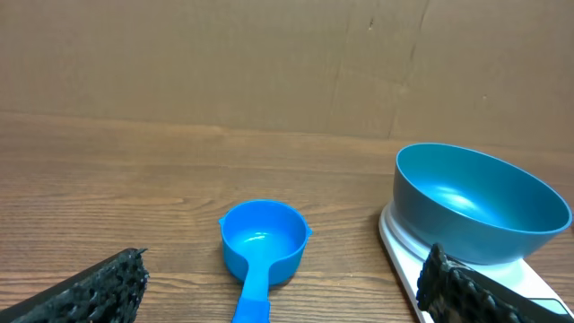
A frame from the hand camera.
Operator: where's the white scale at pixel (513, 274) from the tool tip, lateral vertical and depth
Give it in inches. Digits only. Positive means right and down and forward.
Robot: (+9, +7, +6)
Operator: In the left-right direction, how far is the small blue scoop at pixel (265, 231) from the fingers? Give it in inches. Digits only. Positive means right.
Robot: -1
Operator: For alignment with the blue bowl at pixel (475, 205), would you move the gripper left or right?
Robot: right
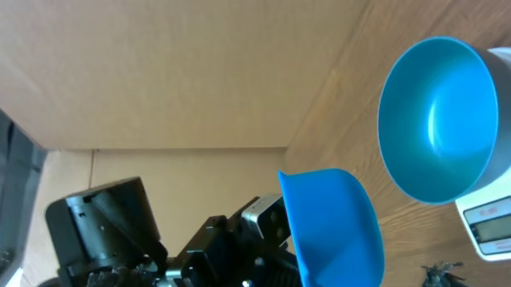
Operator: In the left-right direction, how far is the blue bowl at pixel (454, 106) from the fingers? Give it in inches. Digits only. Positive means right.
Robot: +8
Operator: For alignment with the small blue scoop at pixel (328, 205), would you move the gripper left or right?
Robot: right
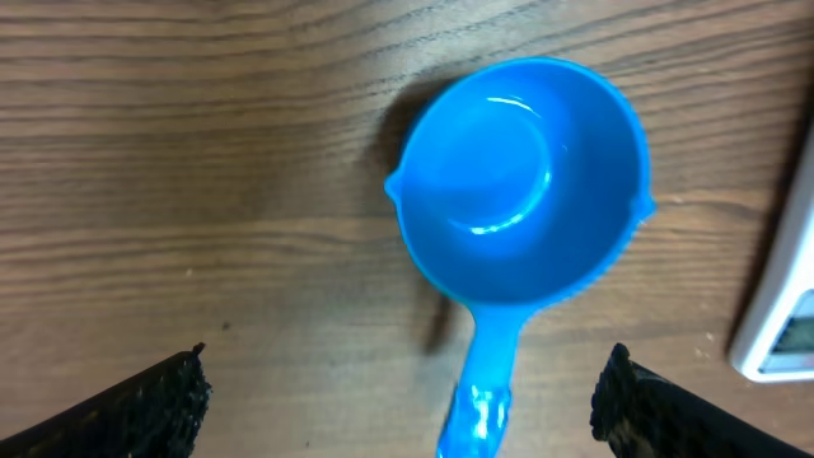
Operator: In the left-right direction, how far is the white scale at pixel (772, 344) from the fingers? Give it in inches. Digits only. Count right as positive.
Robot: +7
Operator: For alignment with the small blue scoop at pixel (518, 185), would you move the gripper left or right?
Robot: right
